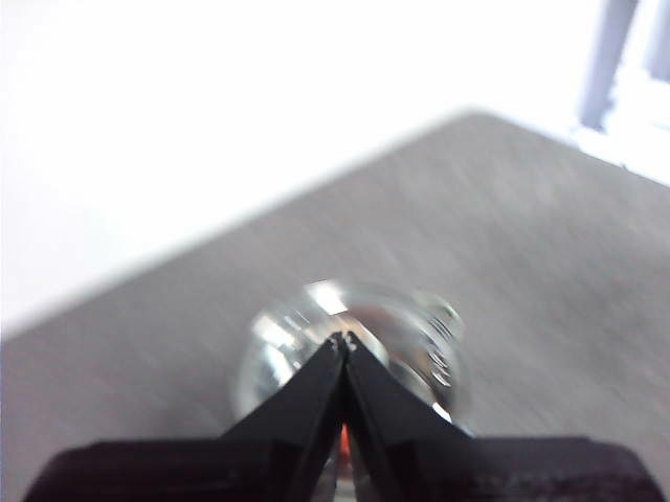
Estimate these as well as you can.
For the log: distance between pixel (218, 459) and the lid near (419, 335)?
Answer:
51.7 centimeters
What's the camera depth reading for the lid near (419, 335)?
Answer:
55.5 centimeters
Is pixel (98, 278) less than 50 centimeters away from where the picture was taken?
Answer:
No
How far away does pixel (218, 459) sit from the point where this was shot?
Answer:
5.4 centimeters
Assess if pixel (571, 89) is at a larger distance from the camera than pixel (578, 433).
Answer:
Yes
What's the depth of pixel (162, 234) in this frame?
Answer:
84.9 centimeters
